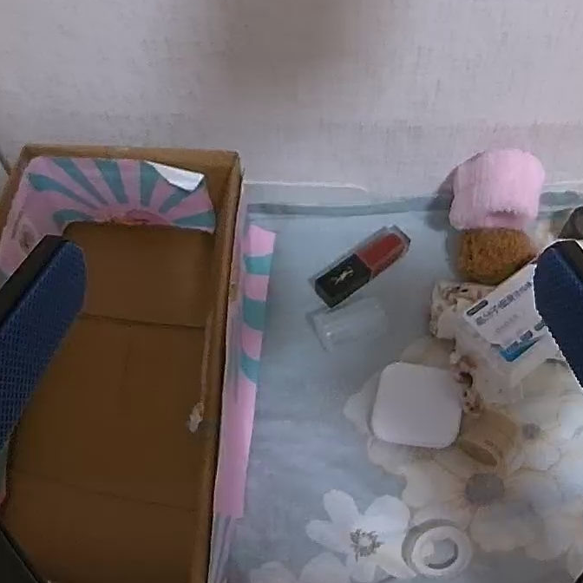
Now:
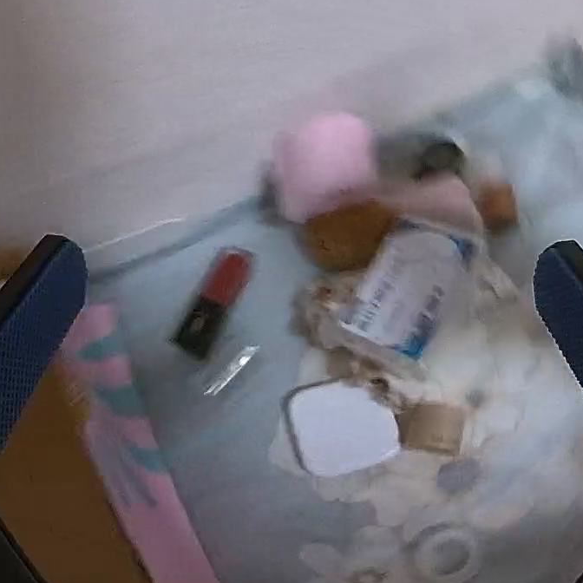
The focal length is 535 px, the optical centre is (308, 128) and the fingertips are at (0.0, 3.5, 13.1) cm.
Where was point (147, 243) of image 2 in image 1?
[331, 198]
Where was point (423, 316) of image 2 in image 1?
[529, 333]
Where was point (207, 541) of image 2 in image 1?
[255, 454]
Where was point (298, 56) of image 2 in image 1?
[515, 95]
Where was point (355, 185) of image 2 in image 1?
[516, 211]
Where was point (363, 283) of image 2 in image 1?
[491, 292]
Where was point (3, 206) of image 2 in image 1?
[237, 119]
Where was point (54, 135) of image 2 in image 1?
[309, 81]
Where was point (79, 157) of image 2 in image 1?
[318, 105]
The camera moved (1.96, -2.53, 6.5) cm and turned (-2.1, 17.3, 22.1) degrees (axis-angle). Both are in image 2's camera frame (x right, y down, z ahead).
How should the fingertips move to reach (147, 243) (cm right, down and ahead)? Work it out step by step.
Match in image 1: (331, 198)
Lens distortion: too large to triangulate
Depth by eye: about 35.8 cm
Right of the camera: about -11.3 cm
Down from the camera: about 8.1 cm
Offset = (right, down, depth) - fingertips = (-11.3, 8.1, 35.8) - (0.0, 3.5, 13.1) = (-11.3, 4.6, 22.7) cm
Between the fingers? no
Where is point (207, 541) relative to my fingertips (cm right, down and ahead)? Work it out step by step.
Match in image 1: (255, 454)
Lens distortion: too large to triangulate
Depth by eye: about 23.0 cm
Right of the camera: about -5.7 cm
Down from the camera: about 23.3 cm
Offset = (right, down, depth) - fingertips = (-5.7, 23.3, 23.0) - (0.0, 3.5, 13.1) = (-5.7, 19.8, 9.9) cm
Between the fingers? no
